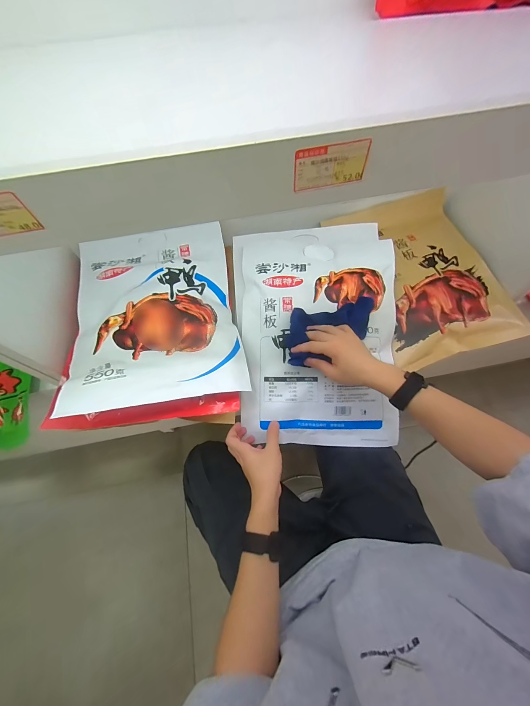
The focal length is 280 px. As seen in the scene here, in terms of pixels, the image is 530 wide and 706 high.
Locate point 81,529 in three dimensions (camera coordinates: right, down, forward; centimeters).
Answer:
(-71.9, 69.4, 108.0)

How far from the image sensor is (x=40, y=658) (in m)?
1.007

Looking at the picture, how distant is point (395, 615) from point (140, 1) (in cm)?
100.2

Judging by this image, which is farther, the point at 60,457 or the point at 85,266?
the point at 60,457

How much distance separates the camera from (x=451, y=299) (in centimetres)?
57.8

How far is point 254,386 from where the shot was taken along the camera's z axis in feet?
1.801

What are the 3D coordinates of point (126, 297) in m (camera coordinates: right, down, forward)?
(-0.283, -0.114, 0.562)

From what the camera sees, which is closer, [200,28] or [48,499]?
[200,28]

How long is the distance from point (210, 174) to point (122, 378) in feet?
1.762

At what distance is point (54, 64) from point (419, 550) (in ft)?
3.242

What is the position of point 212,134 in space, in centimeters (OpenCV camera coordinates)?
(-12.8, -53.5, 67.4)

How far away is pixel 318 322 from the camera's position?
1.763 feet

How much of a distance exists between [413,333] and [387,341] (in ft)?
0.208

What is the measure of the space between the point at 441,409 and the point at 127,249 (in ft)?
2.252

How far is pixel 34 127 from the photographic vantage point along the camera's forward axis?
0.511m

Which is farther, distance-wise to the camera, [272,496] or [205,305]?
[205,305]

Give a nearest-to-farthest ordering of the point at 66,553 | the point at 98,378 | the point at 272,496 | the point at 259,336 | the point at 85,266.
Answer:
the point at 272,496 → the point at 98,378 → the point at 259,336 → the point at 85,266 → the point at 66,553

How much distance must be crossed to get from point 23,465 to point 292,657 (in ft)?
4.272

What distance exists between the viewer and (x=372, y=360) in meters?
0.462

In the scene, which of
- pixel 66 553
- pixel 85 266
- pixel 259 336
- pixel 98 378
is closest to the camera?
pixel 98 378

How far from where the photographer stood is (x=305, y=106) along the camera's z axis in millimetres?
613

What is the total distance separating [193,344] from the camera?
0.511m

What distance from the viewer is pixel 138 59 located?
56.3 centimetres
